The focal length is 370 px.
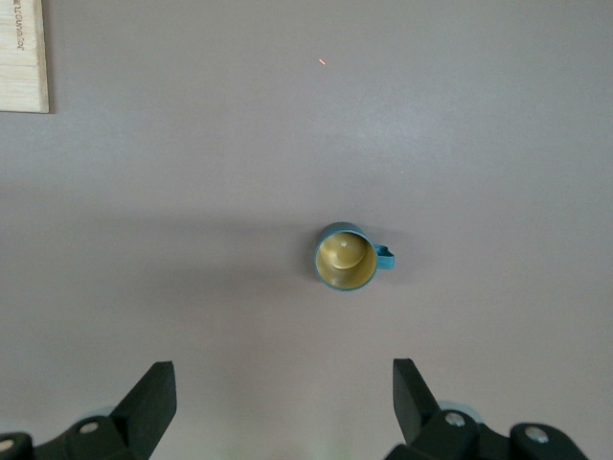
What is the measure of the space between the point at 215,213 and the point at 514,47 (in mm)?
486

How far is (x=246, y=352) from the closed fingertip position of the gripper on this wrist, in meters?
0.473

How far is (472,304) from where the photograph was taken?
569mm

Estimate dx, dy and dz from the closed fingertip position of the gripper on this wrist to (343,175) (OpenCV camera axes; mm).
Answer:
(62, -142, 386)

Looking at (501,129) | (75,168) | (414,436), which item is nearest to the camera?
(414,436)

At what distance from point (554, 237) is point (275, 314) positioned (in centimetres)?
43.7

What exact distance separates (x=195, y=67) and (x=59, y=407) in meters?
0.625

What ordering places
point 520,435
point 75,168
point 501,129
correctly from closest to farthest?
point 520,435, point 501,129, point 75,168

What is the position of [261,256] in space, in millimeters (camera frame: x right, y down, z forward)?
(-74, 39, 578)

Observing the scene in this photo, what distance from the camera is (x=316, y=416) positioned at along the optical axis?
2.030ft

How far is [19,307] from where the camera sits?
24.43 inches

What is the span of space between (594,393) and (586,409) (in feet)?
0.098

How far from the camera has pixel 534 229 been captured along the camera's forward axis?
543mm

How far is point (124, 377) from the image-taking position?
2.066 ft

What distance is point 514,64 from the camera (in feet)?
1.666

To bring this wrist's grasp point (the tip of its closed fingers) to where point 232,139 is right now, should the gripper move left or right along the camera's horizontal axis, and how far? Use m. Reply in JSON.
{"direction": "left", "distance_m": 0.103}

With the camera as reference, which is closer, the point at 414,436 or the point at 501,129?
the point at 414,436

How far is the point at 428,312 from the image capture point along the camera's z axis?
57.6 centimetres

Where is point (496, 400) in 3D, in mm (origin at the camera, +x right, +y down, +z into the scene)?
(303, 272, 592)

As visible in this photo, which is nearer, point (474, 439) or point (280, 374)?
point (474, 439)

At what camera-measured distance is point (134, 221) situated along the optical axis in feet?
1.912

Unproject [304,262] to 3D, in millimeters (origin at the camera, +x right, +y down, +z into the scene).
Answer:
(-7, 47, 576)

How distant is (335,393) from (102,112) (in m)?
0.576

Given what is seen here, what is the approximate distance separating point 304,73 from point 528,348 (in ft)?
1.772

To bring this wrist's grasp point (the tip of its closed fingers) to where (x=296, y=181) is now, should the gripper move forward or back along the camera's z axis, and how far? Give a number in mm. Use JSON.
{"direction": "forward", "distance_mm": 392}

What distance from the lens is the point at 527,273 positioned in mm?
555

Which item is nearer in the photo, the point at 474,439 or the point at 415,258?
the point at 474,439
